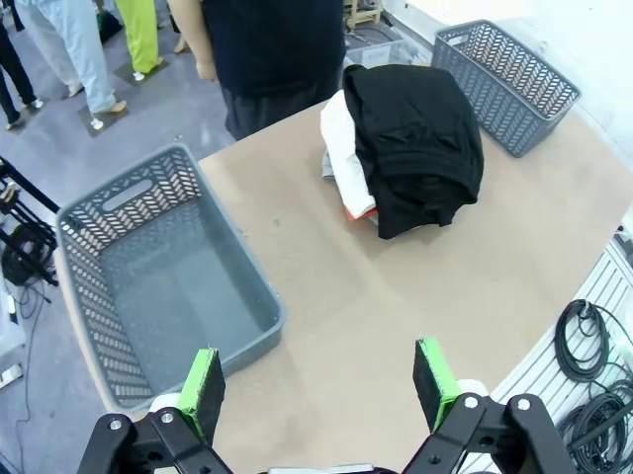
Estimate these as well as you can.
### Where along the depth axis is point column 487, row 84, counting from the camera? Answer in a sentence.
In this image, the depth of point column 487, row 84 is roughly 59.0 cm.

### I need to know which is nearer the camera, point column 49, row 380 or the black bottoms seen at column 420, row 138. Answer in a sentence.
Weighing point column 49, row 380 against the black bottoms seen at column 420, row 138 for camera distance, the nearer is the black bottoms seen at column 420, row 138.

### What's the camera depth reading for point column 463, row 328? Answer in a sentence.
Relative to the camera, point column 463, row 328 sits at a depth of 48.7 cm.

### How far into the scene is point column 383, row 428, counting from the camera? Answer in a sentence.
The distance from the camera to point column 383, row 428 is 42.3 cm.

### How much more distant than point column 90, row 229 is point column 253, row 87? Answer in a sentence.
The difference in camera distance, point column 253, row 87 minus point column 90, row 229, is 28.9 cm.

